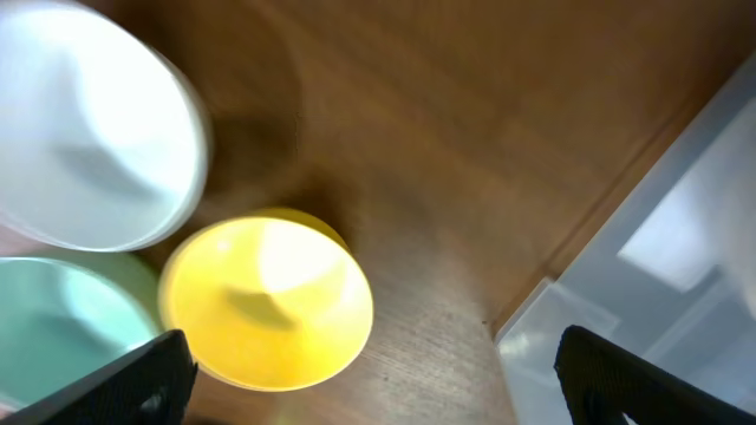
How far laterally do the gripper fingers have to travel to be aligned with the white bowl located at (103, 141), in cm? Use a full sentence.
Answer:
For the fingers to line up with the white bowl located at (103, 141), the hand should shift 16.4 cm left.
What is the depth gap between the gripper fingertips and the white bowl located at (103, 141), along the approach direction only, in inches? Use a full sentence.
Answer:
Depth-wise, along the approach, the white bowl located at (103, 141) lies in front of the fingers by 6.0 in.
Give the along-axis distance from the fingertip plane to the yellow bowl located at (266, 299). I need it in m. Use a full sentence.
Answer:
Counting only the direction the gripper points, the yellow bowl located at (266, 299) is ahead of the jaw tips by 0.147 m.
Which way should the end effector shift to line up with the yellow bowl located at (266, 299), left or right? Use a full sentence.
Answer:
From the hand's current position, the yellow bowl located at (266, 299) is to the left.
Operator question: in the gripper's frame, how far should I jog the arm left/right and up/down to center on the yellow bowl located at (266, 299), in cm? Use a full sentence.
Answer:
Aligning the claw with the yellow bowl located at (266, 299) in the end effector's frame takes 8.0 cm left and 10.2 cm down.
